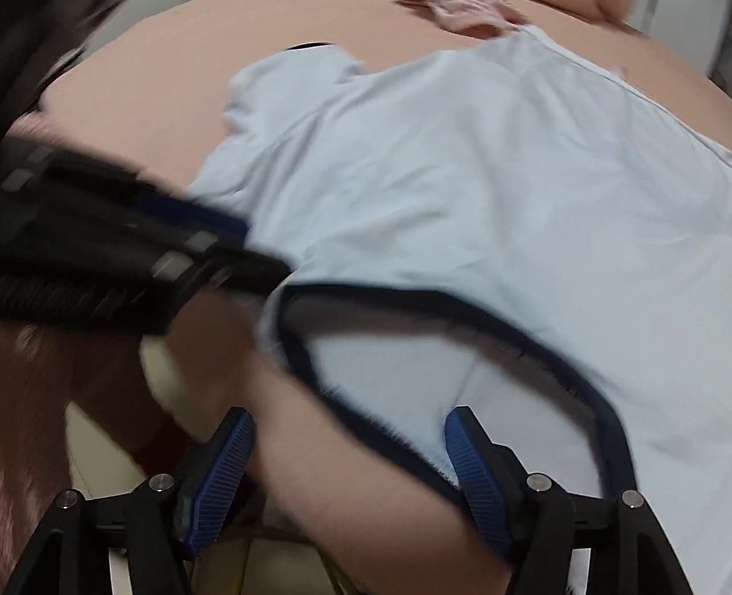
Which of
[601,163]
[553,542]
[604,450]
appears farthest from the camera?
[601,163]

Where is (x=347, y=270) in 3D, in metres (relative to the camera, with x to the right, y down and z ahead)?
(-0.007, -0.010, 0.131)

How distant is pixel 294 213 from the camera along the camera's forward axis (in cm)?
15.7

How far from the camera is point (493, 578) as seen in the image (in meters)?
0.083

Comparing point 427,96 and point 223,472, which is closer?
point 223,472

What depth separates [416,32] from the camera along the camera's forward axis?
0.300 metres

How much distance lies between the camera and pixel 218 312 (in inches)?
5.31

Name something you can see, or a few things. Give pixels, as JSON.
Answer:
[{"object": "navy collar band", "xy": [437, 305]}]

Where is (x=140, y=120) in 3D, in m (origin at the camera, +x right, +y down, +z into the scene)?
(-0.201, -0.168, 0.242)

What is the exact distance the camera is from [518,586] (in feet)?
0.131

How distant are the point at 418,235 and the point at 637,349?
4.25 inches

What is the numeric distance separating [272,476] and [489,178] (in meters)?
0.168

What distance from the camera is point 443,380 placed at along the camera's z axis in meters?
0.119

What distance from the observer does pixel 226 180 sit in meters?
0.172

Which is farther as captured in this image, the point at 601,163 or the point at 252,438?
the point at 601,163

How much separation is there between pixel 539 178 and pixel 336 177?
110 mm

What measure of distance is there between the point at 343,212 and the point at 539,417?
0.381 ft

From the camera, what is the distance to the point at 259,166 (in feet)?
0.563
